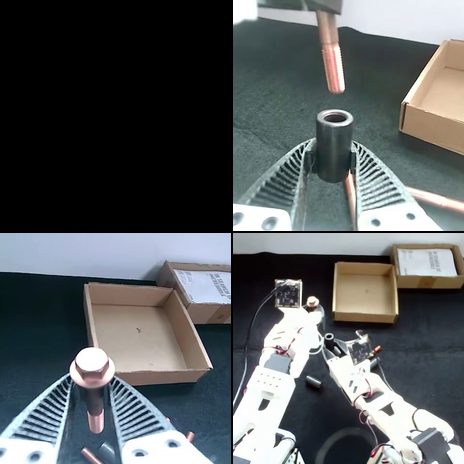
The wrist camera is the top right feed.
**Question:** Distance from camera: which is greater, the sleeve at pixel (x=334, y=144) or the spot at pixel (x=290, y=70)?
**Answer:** spot at pixel (x=290, y=70)

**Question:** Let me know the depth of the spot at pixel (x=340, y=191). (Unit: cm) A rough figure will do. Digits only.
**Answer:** 21

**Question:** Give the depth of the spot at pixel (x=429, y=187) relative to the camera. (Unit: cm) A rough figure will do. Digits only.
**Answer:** 20

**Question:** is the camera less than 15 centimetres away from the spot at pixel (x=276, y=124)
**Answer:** nope

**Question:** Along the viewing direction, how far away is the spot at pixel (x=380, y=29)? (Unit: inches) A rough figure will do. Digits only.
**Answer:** 17

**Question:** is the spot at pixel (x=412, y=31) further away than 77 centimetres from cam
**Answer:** nope

